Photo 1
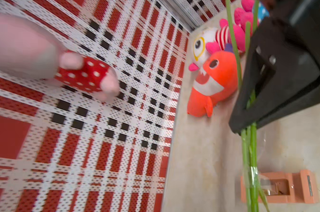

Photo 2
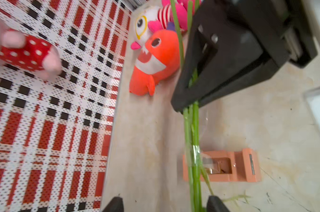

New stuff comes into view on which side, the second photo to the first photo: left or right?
left
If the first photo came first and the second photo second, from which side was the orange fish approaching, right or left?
right
